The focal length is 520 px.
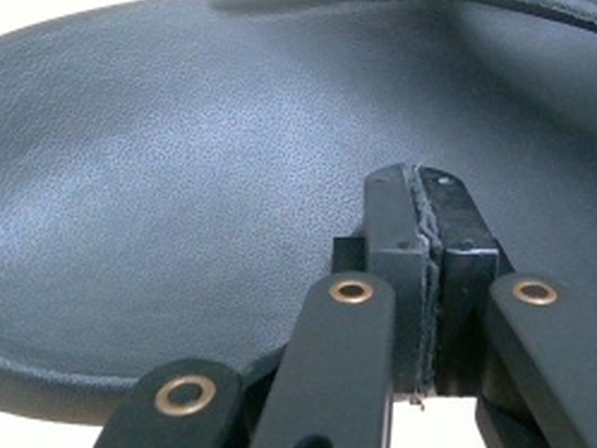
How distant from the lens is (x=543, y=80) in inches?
6.25

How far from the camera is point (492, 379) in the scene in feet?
0.247

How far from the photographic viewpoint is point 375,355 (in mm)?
63

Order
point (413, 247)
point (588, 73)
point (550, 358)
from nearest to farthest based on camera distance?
point (550, 358), point (413, 247), point (588, 73)

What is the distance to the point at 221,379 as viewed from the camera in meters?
0.064

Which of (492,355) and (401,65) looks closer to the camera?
(492,355)

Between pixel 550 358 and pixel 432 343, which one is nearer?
pixel 550 358

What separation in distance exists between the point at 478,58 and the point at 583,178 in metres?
0.051

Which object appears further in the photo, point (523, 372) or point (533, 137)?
point (533, 137)

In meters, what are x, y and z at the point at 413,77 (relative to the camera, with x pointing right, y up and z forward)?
(0.036, 0.046, 0.160)

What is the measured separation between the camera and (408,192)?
0.100 meters

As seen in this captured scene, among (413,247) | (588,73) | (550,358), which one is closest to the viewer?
(550,358)

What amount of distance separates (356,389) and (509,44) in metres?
0.139

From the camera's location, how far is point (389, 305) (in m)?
0.072

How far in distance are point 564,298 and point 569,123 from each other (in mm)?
111

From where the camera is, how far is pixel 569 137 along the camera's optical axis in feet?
0.519

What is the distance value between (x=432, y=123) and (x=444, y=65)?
20 millimetres

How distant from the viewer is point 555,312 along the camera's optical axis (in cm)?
6.7

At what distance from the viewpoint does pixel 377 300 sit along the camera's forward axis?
0.073 metres

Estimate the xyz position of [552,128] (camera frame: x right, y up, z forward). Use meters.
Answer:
(0.082, 0.031, 0.159)

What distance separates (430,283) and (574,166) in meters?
0.102

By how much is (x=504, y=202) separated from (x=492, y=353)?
8.7 cm

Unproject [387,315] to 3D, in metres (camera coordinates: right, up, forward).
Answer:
(0.012, -0.012, 0.070)
